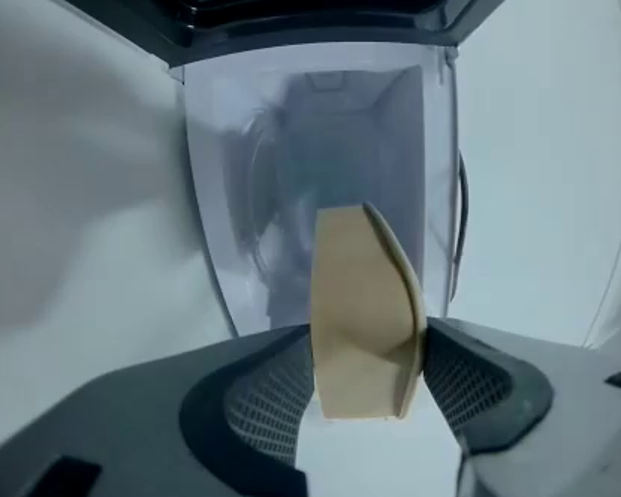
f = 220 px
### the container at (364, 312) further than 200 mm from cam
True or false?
false

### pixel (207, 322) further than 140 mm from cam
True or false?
true

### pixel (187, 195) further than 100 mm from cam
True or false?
true

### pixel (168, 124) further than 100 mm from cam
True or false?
true

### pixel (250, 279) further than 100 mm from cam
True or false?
true

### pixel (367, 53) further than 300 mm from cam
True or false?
false

